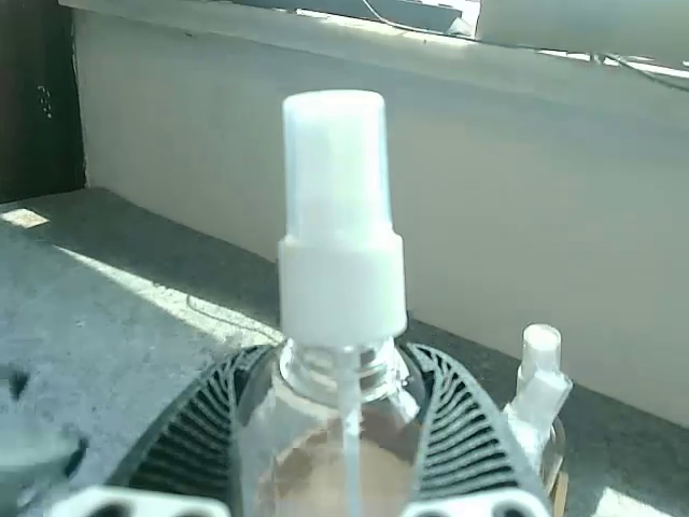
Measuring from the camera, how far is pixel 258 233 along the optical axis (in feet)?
1.92

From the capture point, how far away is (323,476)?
0.09 metres

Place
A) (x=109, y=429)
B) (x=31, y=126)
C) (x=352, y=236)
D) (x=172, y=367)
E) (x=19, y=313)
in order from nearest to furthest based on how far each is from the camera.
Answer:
(x=352, y=236) < (x=109, y=429) < (x=172, y=367) < (x=19, y=313) < (x=31, y=126)

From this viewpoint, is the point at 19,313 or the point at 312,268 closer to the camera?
the point at 312,268

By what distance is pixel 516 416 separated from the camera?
0.21m

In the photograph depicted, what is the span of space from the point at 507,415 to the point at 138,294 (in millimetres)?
389

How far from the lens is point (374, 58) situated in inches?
16.68

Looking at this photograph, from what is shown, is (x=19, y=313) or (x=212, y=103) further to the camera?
(x=212, y=103)

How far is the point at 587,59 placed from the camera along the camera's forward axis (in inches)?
13.46

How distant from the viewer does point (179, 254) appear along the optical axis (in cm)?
56.7

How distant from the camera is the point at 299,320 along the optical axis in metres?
0.10

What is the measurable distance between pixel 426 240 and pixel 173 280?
0.27 m

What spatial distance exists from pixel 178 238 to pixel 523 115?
42.1cm

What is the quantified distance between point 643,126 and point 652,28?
0.07m

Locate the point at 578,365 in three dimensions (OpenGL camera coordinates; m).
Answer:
(0.203, -0.098, -0.445)

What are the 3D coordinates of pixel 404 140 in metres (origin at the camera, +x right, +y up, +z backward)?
(0.045, 0.112, -0.460)

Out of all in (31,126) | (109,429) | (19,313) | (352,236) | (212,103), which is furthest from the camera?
(31,126)

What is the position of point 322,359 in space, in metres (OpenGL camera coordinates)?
(-0.007, -0.021, -0.099)

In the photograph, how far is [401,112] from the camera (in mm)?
453

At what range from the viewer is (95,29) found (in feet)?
2.00

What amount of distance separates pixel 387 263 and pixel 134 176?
653mm

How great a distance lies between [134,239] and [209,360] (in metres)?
0.25

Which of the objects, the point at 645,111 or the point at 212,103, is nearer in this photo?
the point at 645,111
